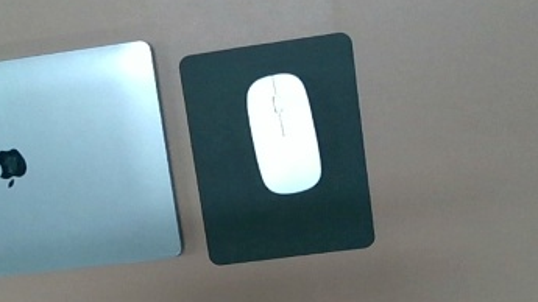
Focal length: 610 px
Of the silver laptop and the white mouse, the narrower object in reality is the white mouse.
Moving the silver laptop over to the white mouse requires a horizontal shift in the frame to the right.
